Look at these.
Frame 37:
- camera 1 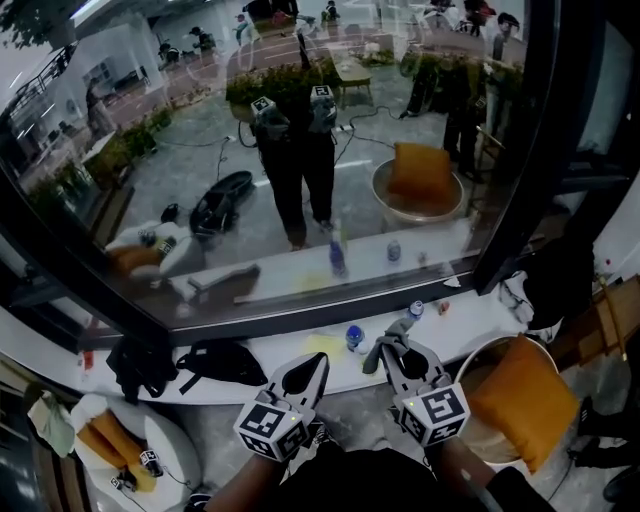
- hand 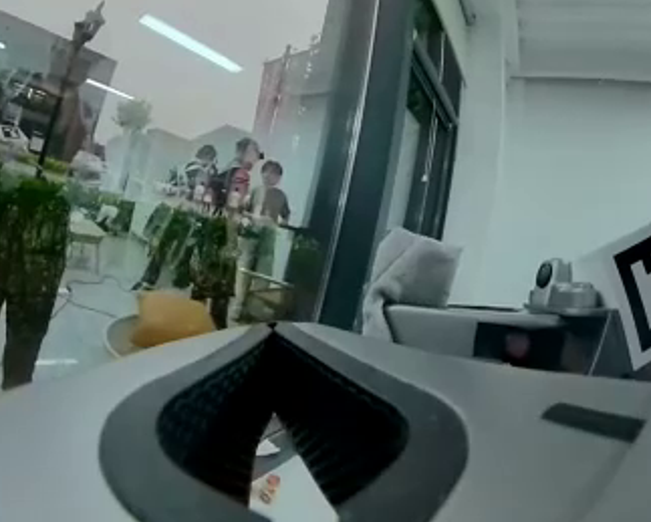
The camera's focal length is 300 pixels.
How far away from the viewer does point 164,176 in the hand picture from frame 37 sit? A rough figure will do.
roughly 24 inches
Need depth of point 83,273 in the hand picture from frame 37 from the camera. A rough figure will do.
roughly 20 inches
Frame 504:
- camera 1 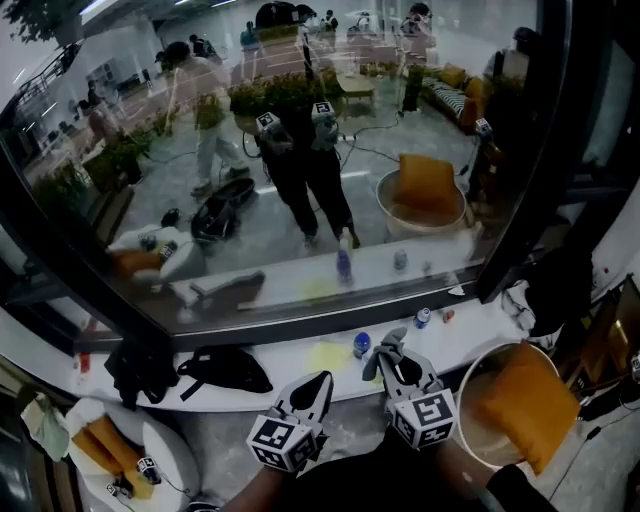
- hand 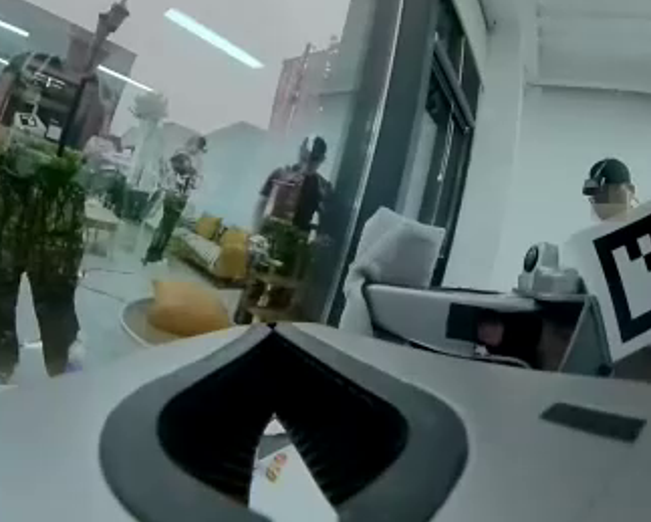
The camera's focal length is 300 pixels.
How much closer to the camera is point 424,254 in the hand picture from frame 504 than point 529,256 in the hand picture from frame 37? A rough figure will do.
87 inches
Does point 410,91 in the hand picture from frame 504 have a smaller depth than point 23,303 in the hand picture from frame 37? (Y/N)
N
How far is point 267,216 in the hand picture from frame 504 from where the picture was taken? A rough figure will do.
roughly 33 inches
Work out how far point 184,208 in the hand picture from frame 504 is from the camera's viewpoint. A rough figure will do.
roughly 27 inches
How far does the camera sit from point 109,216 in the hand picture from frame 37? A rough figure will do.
roughly 21 inches
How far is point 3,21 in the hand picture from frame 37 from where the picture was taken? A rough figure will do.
roughly 10 inches
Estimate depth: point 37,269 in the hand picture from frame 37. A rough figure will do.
roughly 16 inches
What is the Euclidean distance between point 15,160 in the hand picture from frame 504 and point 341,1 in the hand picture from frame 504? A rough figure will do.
roughly 45 inches
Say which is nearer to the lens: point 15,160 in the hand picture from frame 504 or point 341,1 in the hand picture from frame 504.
point 15,160 in the hand picture from frame 504
